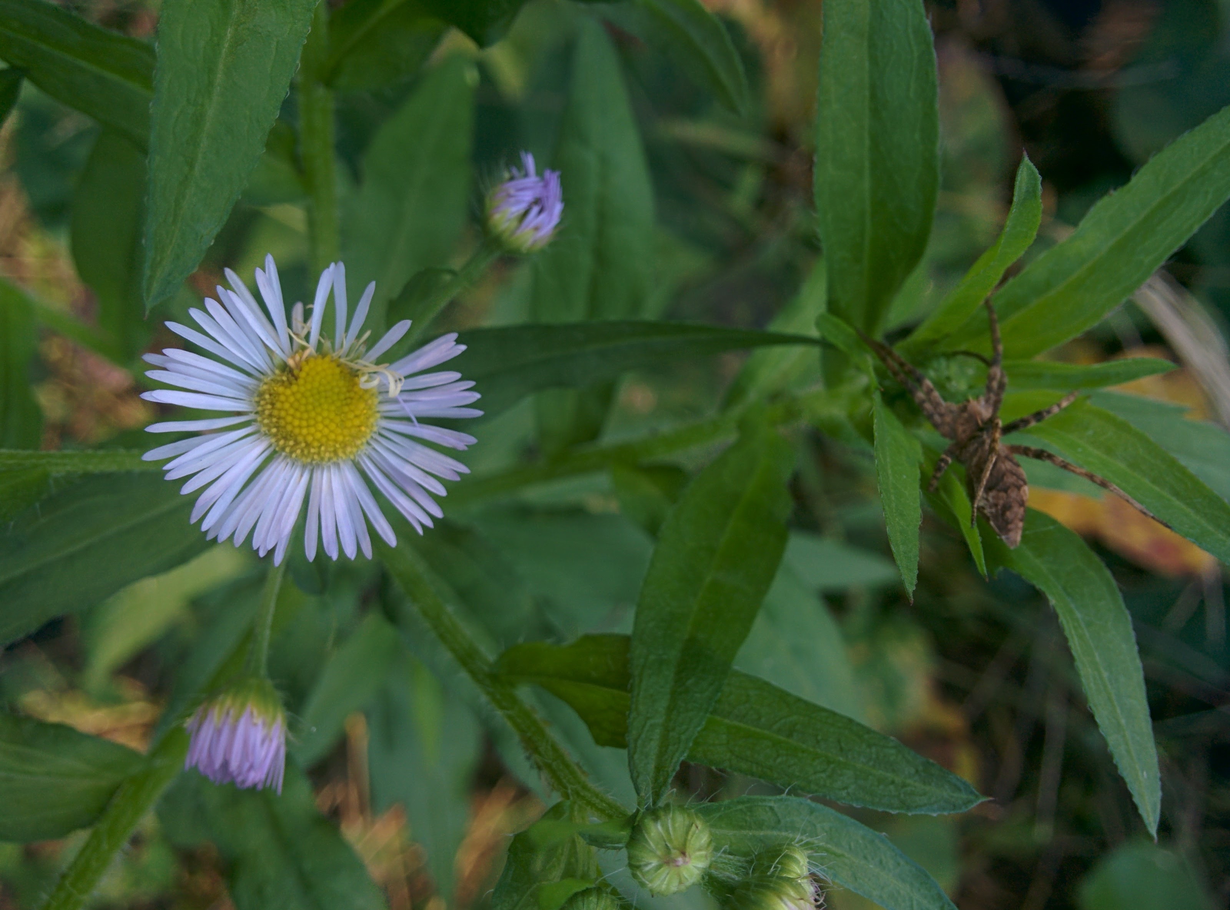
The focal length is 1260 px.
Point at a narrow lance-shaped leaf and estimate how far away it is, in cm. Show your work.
Position in the image: (748, 731)
Edge pixels: (501, 657), (977, 801)
Size in the image = sqrt((977 - 501)**2 + (801 - 657)**2) = 497 px
Real size ~ 2.8 cm
Depth = focal length * real size / size in the image = 1260 * 2.8 / 497 = 7.1 cm
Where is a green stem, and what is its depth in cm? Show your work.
Position in the image: (497, 686)
Edge pixels: (381, 546), (603, 817)
Size in the image = sqrt((603 - 381)**2 + (817 - 546)**2) = 350 px
Real size ~ 2.1 cm
Depth = focal length * real size / size in the image = 1260 * 2.1 / 350 = 7.6 cm
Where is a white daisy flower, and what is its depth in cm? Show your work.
Position in the image: (306, 421)
Edge pixels: (147, 374), (466, 467)
Size in the image = sqrt((466 - 147)**2 + (467 - 374)**2) = 332 px
Real size ~ 2.0 cm
Depth = focal length * real size / size in the image = 1260 * 2.0 / 332 = 7.6 cm
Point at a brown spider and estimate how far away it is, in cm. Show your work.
Position in the image: (984, 439)
Edge pixels: (864, 333), (1166, 525)
Size in the image = sqrt((1166 - 864)**2 + (525 - 333)**2) = 358 px
Real size ~ 2.1 cm
Depth = focal length * real size / size in the image = 1260 * 2.1 / 358 = 7.4 cm
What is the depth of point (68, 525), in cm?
7.6
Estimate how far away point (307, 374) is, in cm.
7.6
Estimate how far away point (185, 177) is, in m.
0.060
